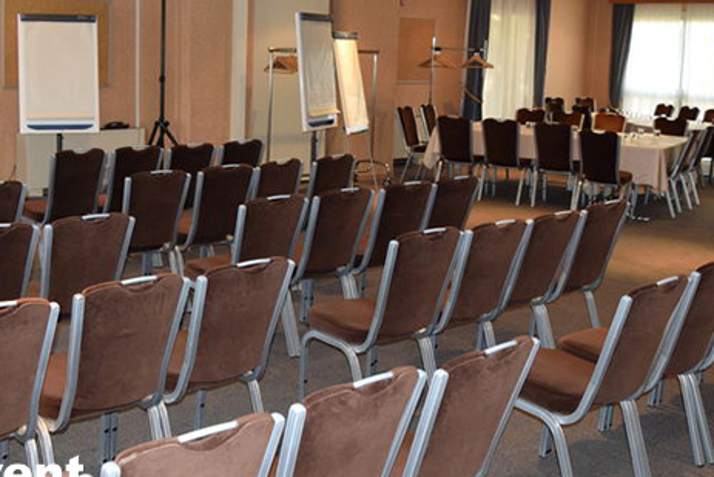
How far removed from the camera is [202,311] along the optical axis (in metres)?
3.46

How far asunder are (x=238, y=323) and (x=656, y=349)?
165cm

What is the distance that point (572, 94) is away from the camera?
18.9m

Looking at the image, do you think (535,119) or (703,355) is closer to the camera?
(703,355)

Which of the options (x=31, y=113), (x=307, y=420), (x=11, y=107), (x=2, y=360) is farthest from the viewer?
(x=11, y=107)

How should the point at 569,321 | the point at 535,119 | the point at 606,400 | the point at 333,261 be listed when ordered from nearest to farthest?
1. the point at 606,400
2. the point at 333,261
3. the point at 569,321
4. the point at 535,119

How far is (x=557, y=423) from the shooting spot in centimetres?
367

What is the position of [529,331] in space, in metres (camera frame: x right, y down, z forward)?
(1.06, 0.56, 5.98)

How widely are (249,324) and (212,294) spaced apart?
28cm

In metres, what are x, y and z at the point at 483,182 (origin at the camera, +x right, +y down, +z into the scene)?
(1.64, -0.73, 12.50)

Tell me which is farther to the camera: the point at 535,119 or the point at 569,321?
the point at 535,119

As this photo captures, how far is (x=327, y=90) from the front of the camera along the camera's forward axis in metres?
9.10

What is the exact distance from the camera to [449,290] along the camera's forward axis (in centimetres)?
477

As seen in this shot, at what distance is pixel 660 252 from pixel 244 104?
5.31m

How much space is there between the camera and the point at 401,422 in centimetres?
270

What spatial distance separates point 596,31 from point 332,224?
14.9 metres

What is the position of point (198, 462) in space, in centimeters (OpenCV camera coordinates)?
(-36, 51, 217)

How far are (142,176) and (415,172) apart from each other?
821 cm

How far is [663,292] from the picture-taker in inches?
146

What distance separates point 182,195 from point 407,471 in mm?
3523

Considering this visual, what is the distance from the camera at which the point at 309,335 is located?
4.53 m

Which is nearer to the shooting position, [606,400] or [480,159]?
[606,400]

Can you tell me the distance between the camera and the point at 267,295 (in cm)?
366
